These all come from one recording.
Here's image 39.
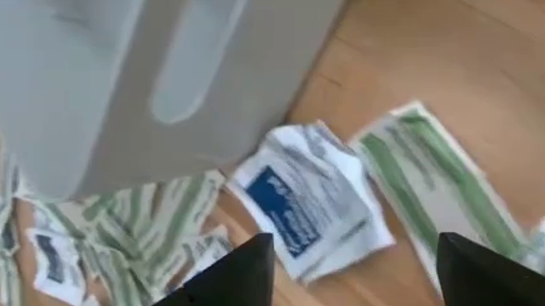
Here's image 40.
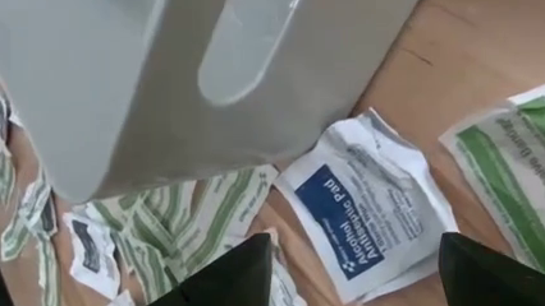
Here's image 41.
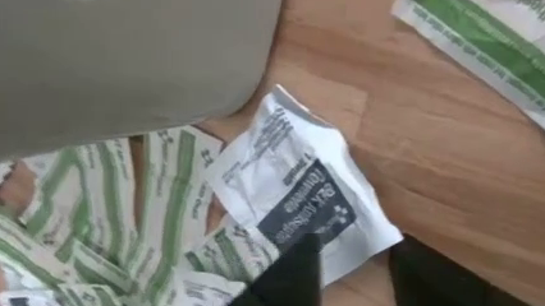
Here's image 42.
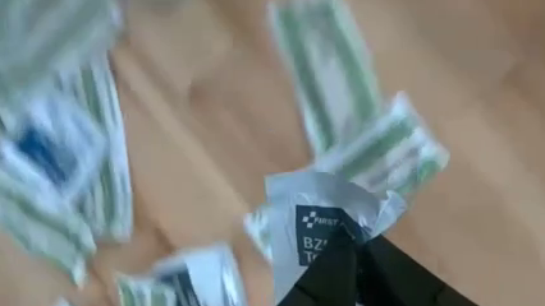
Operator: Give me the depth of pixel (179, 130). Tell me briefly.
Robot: Maybe 20.2 cm.
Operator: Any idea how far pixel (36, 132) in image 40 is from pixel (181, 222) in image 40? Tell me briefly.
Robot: roughly 10.9 cm
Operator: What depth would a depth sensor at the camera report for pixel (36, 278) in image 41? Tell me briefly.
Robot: It's about 23.0 cm away.
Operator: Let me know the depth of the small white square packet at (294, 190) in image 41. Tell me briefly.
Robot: That's 12.3 cm.
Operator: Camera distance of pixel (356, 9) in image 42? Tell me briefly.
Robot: Pixel (356, 9) in image 42 sits about 17.2 cm away.
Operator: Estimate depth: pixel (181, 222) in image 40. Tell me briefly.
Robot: 21.5 cm or so.
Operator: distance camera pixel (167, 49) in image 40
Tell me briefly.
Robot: Roughly 7.9 cm from the viewpoint.
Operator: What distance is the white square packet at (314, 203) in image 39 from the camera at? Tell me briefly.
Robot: It's roughly 16.6 cm from the lens.
